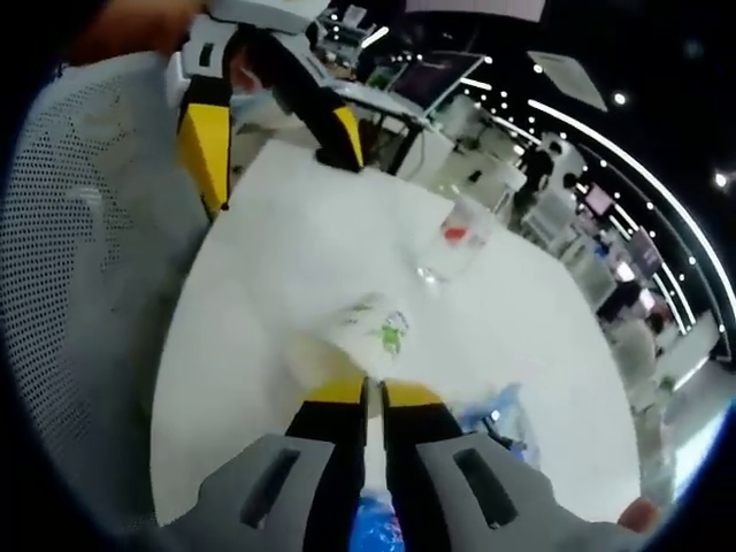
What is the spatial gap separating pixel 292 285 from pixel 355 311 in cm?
8.4

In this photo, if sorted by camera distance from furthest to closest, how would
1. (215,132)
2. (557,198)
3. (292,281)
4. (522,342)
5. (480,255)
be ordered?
(557,198), (480,255), (522,342), (292,281), (215,132)

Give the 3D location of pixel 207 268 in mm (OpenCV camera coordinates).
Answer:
(-150, -3, 185)

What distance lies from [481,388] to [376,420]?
133mm

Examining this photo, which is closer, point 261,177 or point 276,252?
point 276,252

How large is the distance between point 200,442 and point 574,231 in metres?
3.82

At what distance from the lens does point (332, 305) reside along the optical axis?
0.22m

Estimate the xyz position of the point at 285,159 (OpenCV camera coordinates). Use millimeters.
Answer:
(-154, -199, 380)

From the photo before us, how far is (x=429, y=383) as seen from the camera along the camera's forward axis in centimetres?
20.9

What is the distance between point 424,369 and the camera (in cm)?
21.8

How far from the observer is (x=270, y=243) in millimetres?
240

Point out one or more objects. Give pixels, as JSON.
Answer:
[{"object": "grey mesh chair", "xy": [69, 299]}]

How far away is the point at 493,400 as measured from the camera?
7.88 inches

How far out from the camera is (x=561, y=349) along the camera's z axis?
14.69 inches

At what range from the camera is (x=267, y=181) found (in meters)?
0.31

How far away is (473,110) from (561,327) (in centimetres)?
511.5

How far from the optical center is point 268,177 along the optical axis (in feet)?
1.05

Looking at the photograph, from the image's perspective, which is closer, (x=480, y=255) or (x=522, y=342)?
(x=522, y=342)
